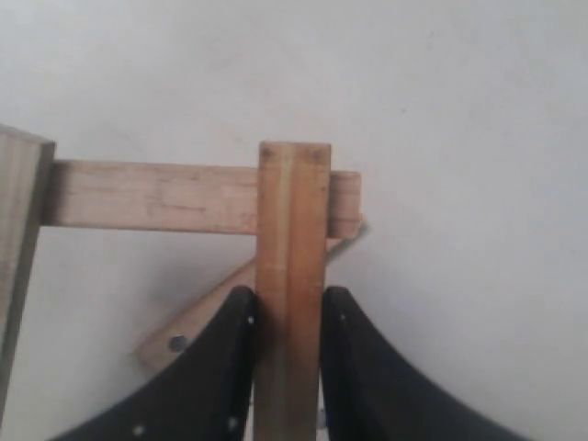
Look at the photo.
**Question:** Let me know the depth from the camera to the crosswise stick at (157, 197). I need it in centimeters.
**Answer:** 10.8 cm

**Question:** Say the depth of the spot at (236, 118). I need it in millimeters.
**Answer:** 195 mm

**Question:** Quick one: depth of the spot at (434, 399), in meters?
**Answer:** 0.067 m

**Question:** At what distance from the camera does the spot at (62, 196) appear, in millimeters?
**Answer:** 109 mm

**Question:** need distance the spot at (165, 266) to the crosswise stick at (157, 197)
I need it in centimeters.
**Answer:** 9.2 cm

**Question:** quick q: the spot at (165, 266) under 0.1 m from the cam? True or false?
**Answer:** False

